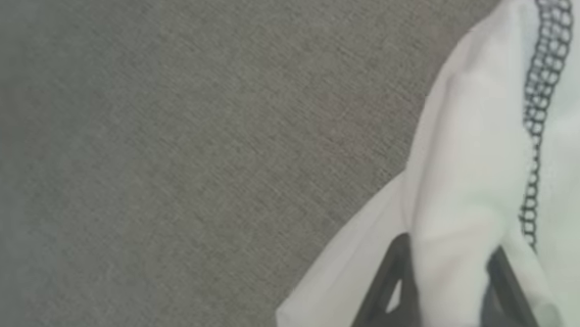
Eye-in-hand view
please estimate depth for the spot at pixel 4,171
Looks like 9.5 inches.

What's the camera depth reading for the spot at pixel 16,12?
Estimated at 10.5 inches.

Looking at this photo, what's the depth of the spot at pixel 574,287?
It's roughly 5.0 inches from the lens.

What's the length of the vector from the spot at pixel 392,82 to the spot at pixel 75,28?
Around 5.7 inches.

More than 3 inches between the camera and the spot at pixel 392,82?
Yes.

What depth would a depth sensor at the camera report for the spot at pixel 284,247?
That's 6.8 inches.

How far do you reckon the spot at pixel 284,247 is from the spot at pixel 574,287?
roughly 3.7 inches

